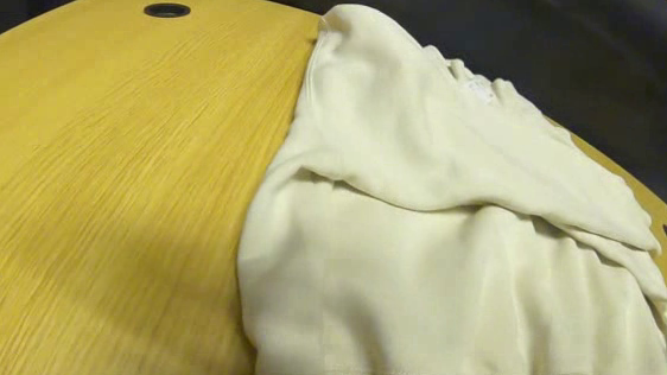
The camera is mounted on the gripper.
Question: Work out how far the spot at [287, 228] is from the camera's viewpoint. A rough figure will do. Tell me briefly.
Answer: Roughly 18 centimetres.

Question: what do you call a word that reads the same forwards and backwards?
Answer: a palindrome

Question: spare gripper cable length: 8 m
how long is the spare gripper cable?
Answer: The spare gripper cable is 8 m long.

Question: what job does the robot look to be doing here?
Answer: probably folding or flattening fabric

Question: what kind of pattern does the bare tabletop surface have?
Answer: wood grain lines

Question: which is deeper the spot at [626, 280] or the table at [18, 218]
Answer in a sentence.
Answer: It would be the spot at [626, 280].

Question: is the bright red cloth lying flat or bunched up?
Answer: The cloth is cream, not red, and it's lying loosely with folds and wrinkles.

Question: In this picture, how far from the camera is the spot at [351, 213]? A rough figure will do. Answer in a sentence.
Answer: That's 20 centimetres.

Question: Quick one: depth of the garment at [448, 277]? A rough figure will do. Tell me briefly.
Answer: 19 centimetres, roughly.

